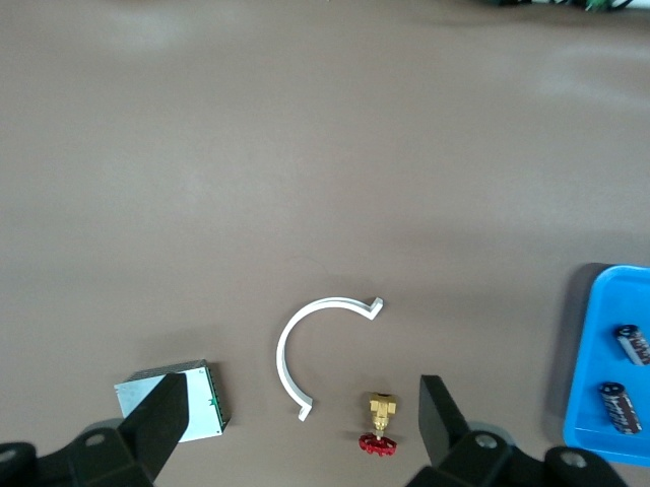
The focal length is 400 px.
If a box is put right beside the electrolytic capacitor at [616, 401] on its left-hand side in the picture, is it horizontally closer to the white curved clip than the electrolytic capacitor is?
yes
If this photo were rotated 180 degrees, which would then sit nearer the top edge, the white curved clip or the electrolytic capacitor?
the electrolytic capacitor
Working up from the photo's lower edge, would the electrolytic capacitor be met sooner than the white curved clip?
yes
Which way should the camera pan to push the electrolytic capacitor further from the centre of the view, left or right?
left
